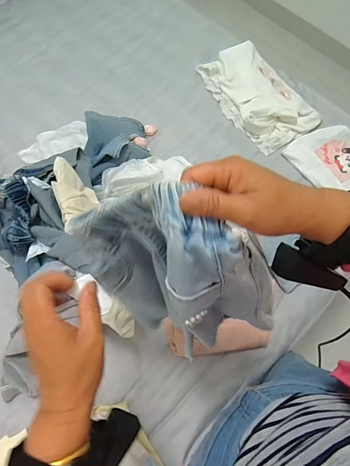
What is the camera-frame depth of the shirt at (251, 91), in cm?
95.4
